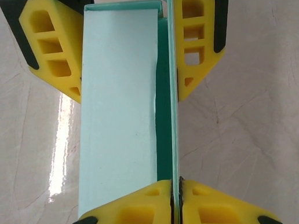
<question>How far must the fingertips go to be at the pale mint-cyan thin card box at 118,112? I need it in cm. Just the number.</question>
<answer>4.7</answer>
